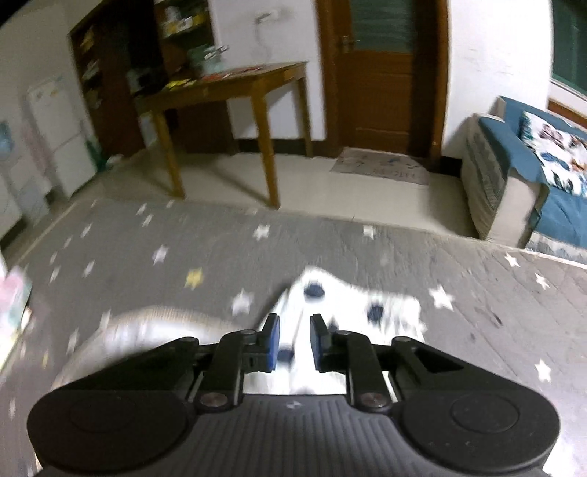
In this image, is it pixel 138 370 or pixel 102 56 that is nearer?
pixel 138 370

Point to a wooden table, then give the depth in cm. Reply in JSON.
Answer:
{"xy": [227, 84], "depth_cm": 116.1}

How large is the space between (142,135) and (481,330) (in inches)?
156.95

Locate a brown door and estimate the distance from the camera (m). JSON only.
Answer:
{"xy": [381, 66], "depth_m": 1.655}

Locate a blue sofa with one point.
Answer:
[532,176]

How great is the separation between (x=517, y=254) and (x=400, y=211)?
4.341ft

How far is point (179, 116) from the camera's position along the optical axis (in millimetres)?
2367

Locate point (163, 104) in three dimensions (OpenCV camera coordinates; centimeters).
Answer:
(-79.2, -91.1, 133.7)

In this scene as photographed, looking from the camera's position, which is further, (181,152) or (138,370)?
(181,152)

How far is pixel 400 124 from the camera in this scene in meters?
1.910

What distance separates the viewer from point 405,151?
2.050 meters

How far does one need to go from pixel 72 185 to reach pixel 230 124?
215.2 centimetres

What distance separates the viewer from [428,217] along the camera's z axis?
4.820 ft

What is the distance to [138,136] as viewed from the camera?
2964 millimetres

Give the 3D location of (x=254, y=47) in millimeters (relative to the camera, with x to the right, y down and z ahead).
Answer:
(-310, -1617, 1667)

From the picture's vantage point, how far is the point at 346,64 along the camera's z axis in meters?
1.734

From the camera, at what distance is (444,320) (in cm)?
23.7

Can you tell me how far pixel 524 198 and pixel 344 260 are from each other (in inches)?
44.77

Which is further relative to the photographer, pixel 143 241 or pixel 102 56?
pixel 102 56

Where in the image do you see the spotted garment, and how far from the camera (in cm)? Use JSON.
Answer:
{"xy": [352, 297], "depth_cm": 26.1}

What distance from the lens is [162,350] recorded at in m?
0.074
